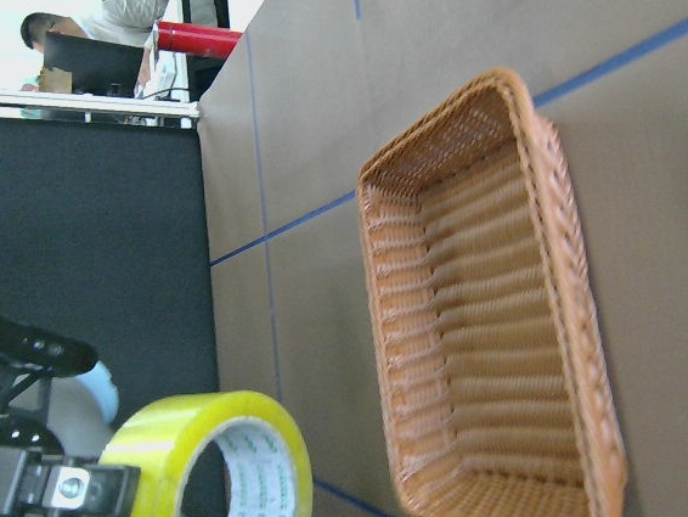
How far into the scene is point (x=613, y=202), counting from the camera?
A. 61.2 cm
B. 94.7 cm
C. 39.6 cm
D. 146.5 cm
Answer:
C
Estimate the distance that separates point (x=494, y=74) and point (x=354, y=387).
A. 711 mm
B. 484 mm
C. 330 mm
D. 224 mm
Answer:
B
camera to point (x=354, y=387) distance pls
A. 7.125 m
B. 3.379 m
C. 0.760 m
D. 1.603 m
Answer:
C
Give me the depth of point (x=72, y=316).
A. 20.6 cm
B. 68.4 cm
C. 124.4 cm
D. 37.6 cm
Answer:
C
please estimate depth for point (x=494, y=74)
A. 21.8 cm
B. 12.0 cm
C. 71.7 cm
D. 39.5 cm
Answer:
D
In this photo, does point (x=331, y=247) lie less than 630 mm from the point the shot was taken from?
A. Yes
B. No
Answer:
B
